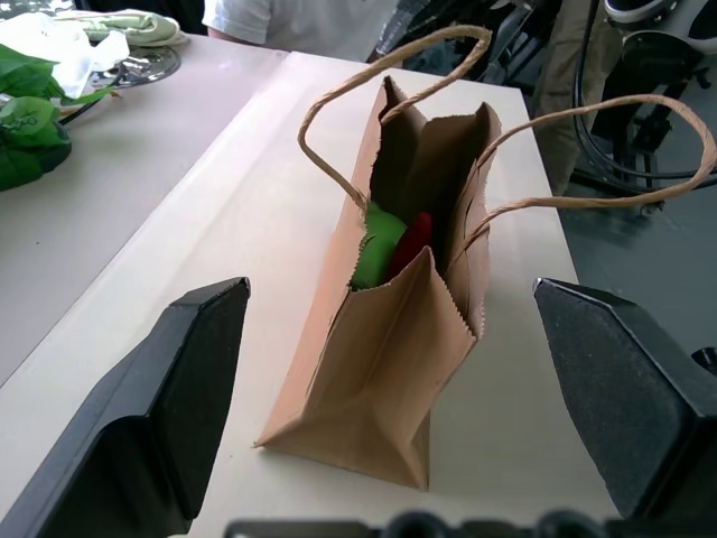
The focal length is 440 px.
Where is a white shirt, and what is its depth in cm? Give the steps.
Position in the image: (340, 28)
Edges: (219, 30), (381, 30)
Size in pixels = 381 − 219 = 162 px
Real size ≈ 31.7 cm
Depth = focal length × real size ÷ size in pixels = 440 × 31.7 ÷ 162 = 86.1 cm
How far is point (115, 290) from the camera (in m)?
0.30
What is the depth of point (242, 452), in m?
0.23
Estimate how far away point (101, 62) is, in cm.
48.7
